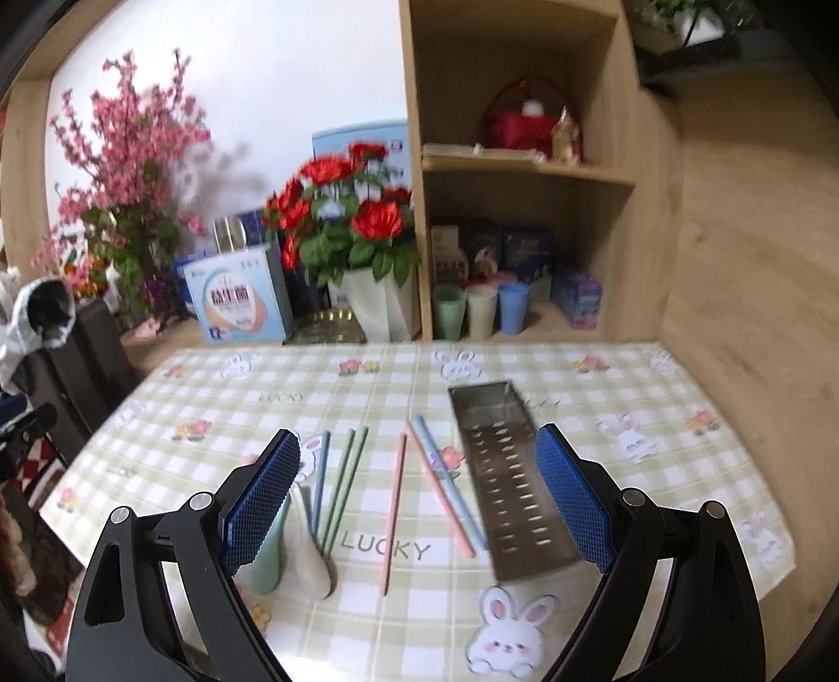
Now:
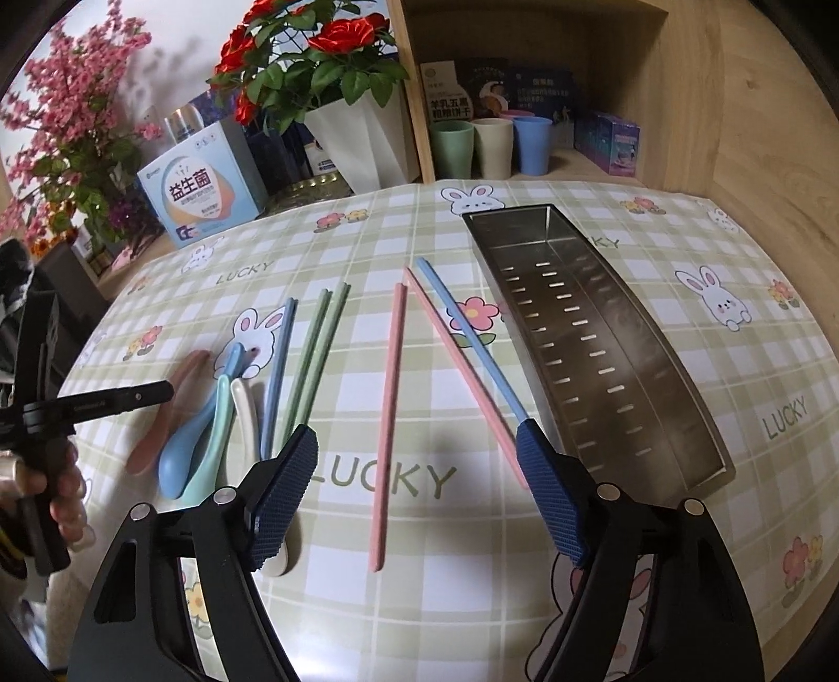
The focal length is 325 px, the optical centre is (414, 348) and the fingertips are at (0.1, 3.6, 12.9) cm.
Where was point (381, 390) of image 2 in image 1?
[389, 500]
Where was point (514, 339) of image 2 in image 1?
[471, 476]
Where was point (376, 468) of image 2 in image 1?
[385, 542]
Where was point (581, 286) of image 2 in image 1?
[521, 439]
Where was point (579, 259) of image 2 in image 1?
[523, 420]
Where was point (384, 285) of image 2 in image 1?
[391, 431]
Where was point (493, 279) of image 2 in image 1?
[462, 436]
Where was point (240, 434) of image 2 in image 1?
[296, 517]
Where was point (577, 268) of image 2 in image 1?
[521, 426]
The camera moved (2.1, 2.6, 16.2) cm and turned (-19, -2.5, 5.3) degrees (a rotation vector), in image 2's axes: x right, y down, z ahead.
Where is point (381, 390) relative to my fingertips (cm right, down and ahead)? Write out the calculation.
Match in image 1: (389, 500)
Lens distortion: small
Without the rotation = (389, 500) rotated by (19, 2.5, -5.3) degrees = (413, 383)
Parallax in x = 413 - 381 = 32 px
Pixels from centre = 413 - 414 = -1 px
Depth = (focal length * move right - pixels from centre * move ahead) / parallax = (325 * 2.1 - (-1) * 16.2) / 32 = (682.5 - (-16.2)) / 32 = 698.7 / 32 = 21.8 cm
Right of the camera = (x - centre x) * depth / focal length = (381 - 414) * 21.8 / 325 = -2.2 cm
Down from the camera = (y - centre y) * depth / focal length = (390 - 348) * 21.8 / 325 = 2.8 cm
From the fingertips = (right, down, depth) - fingertips = (-2.2, 2.8, 21.8) - (0.1, 3.6, 12.9) = (-2.3, -0.8, 8.9) cm
Is that point where the fingertips would close? no
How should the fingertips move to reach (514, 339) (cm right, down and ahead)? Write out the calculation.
Match in image 1: (471, 476)
Lens distortion: too large to triangulate
Depth ~ 21.6 cm
Right of the camera ~ 6.9 cm
Down from the camera ~ -0.6 cm
From the fingertips = (right, down, depth) - fingertips = (6.9, -0.6, 21.6) - (0.1, 3.6, 12.9) = (6.8, -4.2, 8.7) cm
Is that point where the fingertips would close? no
